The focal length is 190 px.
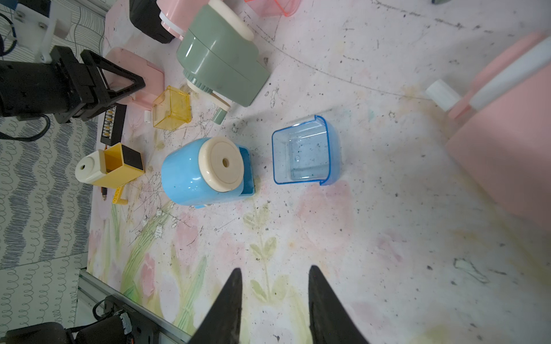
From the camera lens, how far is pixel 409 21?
0.16 m

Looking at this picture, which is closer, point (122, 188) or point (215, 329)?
point (215, 329)

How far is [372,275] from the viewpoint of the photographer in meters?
0.16

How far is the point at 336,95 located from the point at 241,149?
11.8 centimetres

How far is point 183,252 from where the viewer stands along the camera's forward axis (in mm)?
296

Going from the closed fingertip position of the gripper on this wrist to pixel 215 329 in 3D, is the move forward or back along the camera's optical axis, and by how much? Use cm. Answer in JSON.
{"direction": "back", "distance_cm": 3.4}

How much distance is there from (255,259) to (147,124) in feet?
1.12

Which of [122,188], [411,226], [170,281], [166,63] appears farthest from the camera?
[122,188]

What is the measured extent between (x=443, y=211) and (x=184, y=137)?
336 millimetres

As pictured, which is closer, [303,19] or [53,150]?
[303,19]

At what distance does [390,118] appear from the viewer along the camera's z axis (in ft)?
0.53

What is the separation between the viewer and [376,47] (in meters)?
0.17

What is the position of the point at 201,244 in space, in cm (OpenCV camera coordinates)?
(-10.2, 10.2, 27.5)

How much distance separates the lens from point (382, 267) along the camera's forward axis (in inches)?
6.16

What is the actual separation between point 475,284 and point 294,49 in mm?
245

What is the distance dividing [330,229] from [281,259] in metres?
0.06

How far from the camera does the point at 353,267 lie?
0.551 feet

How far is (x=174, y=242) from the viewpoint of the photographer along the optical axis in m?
0.31

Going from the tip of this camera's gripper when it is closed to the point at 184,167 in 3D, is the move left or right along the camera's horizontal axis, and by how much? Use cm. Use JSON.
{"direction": "left", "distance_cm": 7.9}

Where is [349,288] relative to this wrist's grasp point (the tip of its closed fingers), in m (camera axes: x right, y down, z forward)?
(0.066, 0.047, 0.073)

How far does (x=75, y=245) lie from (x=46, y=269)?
2.55 inches

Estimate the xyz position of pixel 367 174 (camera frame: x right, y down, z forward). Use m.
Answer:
(0.082, 0.005, 0.168)

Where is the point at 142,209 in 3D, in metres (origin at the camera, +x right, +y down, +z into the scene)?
(-0.252, 0.074, 0.374)

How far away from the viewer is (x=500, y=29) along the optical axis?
131 millimetres

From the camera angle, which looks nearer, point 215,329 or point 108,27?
point 215,329

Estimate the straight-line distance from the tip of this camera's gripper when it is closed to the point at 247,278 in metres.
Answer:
0.15

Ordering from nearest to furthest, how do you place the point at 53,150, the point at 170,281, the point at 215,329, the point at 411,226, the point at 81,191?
the point at 215,329
the point at 411,226
the point at 170,281
the point at 53,150
the point at 81,191
